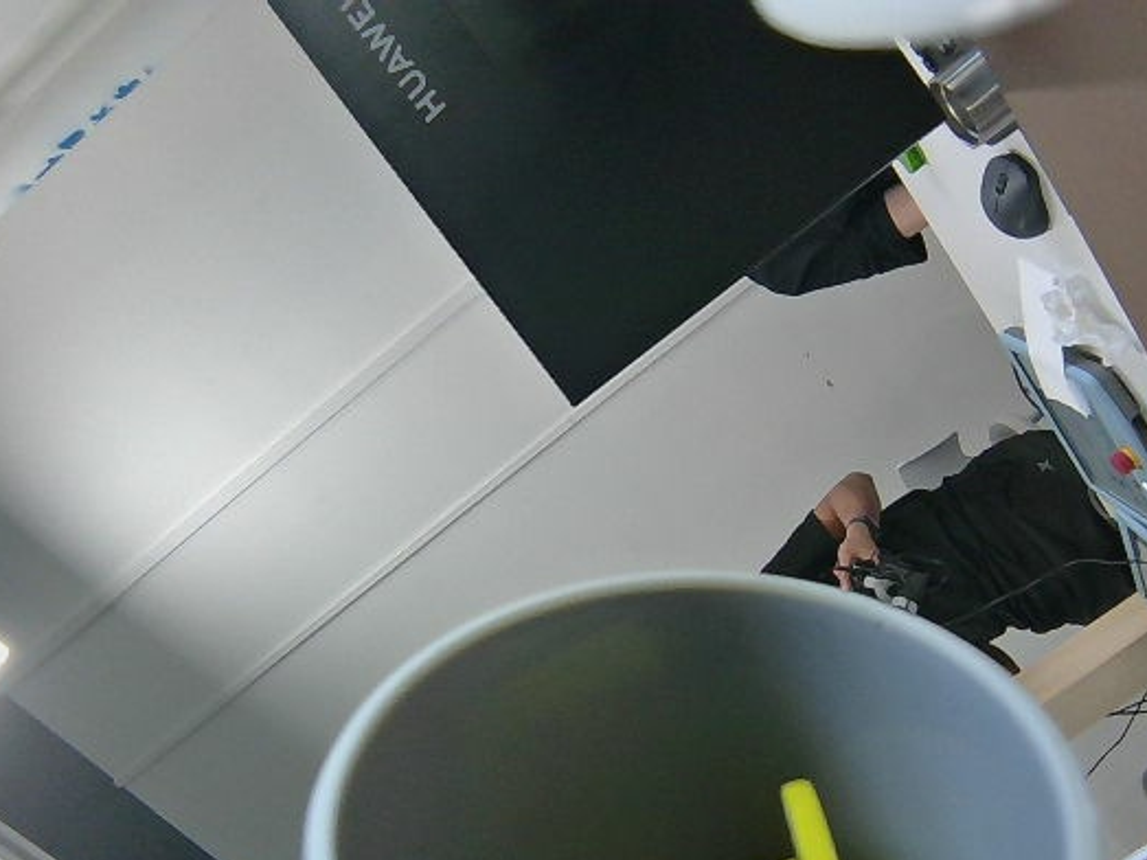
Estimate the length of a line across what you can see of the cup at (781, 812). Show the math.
Physical size ≈ 8.0 cm
Edge pixels: (308, 812), (1093, 812)
Size in the image = 1093 - 308 = 785 px
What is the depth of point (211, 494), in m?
2.685
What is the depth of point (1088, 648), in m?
1.640
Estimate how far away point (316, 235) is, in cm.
247.8
